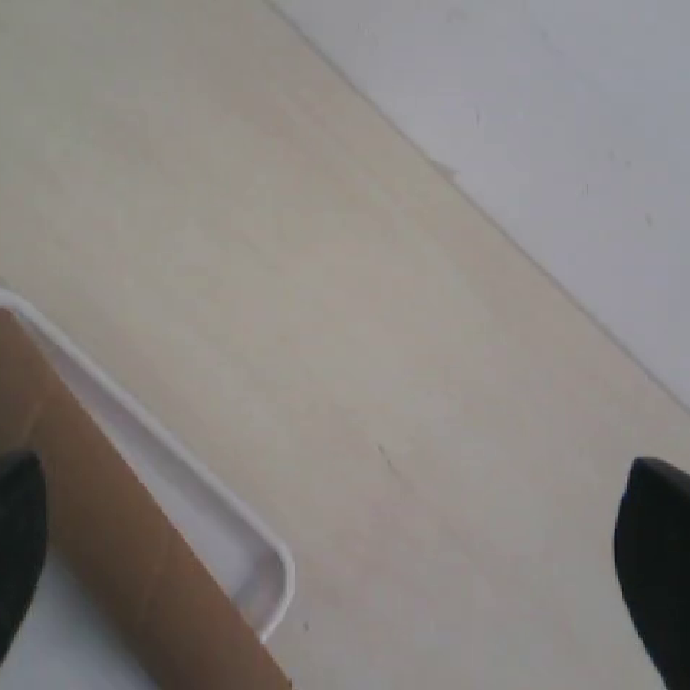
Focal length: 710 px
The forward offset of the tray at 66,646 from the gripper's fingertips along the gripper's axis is eighteen centimetres.
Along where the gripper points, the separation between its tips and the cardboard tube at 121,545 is seventeen centimetres.
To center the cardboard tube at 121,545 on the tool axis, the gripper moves ten centimetres to the left and fourteen centimetres down.
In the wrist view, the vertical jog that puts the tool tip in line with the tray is twenty-one centimetres down.
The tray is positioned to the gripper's left.
